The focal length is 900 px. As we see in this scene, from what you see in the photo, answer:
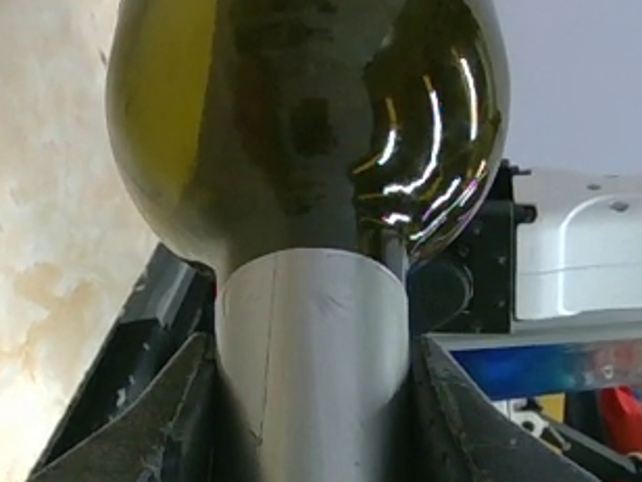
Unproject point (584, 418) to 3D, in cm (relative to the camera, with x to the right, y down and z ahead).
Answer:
(44.6, 30.0, 152.7)

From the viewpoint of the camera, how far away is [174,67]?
0.476 ft

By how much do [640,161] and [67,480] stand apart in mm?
719

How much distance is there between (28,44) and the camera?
0.997 ft

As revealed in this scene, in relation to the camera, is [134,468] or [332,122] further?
[332,122]

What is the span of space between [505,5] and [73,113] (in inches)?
17.58

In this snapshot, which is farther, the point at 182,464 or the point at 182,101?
the point at 182,101

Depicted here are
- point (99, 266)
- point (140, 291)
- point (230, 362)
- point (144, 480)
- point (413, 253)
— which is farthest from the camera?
point (140, 291)

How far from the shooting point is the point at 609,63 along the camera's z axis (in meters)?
0.70

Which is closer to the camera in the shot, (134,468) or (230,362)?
(134,468)

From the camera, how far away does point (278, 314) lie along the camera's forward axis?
4.88 inches

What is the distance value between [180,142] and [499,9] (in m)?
0.59

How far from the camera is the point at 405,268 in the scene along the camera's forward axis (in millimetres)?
144

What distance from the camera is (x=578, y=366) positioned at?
830 mm

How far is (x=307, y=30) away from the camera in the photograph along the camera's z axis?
0.458ft

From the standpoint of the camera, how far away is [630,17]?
0.68 meters

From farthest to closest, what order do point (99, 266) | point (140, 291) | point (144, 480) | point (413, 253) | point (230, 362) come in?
point (140, 291) > point (99, 266) > point (413, 253) > point (230, 362) > point (144, 480)

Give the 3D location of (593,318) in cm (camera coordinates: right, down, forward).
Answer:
(12.6, 3.6, 42.0)

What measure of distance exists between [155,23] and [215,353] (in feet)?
0.19

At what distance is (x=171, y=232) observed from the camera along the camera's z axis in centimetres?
14.9

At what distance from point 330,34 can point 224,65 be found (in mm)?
17

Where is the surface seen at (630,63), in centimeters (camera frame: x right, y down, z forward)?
(24.0, -13.8, 69.9)

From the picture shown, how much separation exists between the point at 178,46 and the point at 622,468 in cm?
137.8
